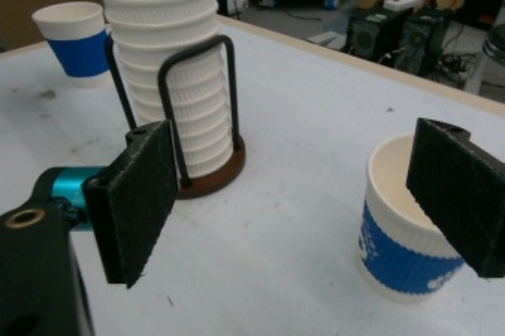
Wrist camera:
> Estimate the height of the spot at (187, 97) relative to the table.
0.092 m
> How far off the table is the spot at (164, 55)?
0.126 m
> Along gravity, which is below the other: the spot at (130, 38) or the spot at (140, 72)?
the spot at (140, 72)
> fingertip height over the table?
0.136 m
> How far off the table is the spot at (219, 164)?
0.017 m
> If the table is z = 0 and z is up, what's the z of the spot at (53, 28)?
0.083 m
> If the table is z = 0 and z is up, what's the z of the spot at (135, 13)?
0.153 m
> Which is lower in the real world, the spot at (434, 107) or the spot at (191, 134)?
the spot at (434, 107)
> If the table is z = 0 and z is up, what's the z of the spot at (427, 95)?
0.000 m
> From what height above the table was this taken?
0.214 m
